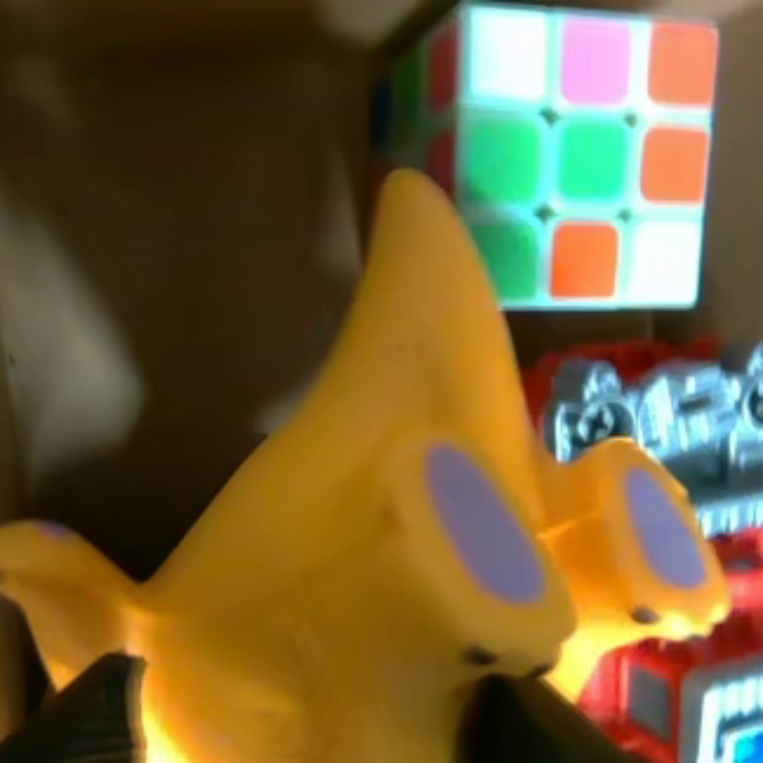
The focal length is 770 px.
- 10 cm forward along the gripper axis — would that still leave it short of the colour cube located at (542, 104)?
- No.
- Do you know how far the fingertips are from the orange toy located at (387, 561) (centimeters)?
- Estimated at 2 cm.
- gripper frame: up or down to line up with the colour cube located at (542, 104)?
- It's up in the gripper's frame.
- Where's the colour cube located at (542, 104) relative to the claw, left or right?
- Right, as far as I can tell.
